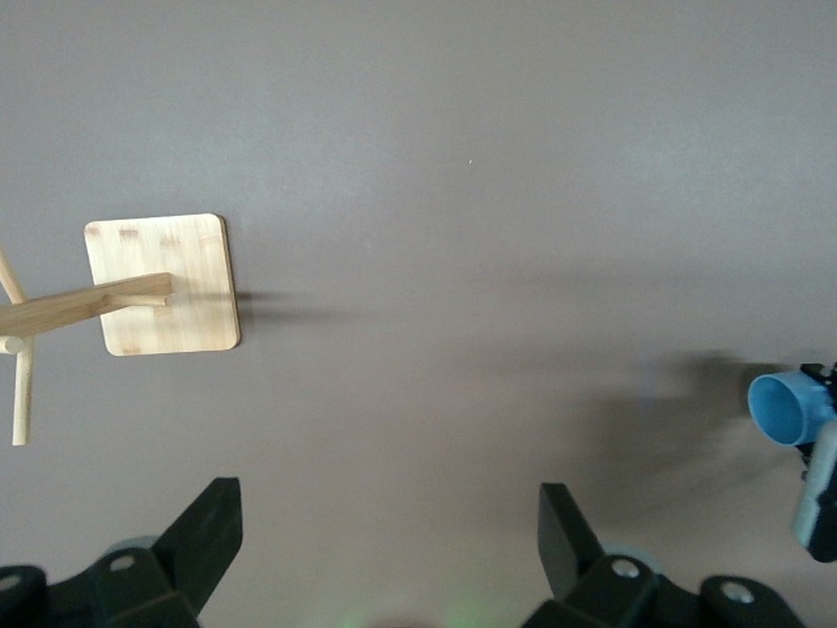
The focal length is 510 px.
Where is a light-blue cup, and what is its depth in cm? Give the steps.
Position in the image: (791, 406)
Edges: (762, 432), (814, 380)
Span in pixels = sqrt((814 - 762)**2 + (432 - 380)**2) = 74 px
True span ~ 7.7 cm
Depth = focal length * true span / span in pixels = 510 * 7.7 / 74 = 53.1 cm
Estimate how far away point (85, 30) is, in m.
0.547
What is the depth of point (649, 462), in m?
0.640
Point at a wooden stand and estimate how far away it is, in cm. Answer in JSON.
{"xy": [181, 310], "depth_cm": 59.7}
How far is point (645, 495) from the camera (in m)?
0.649
